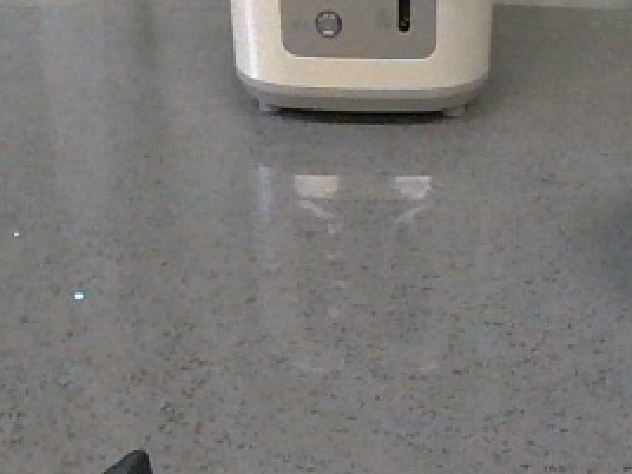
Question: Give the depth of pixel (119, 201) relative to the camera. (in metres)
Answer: Looks like 0.495 metres.

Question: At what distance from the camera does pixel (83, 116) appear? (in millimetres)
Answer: That's 589 millimetres.

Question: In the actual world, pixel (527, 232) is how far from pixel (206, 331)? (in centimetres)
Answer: It comes to 16.5 centimetres.

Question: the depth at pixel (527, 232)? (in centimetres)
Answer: Depth: 45.4 centimetres.

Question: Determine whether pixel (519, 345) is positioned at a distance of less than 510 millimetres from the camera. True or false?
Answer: True

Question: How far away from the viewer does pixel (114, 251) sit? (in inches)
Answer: Pixel (114, 251) sits about 17.8 inches away.

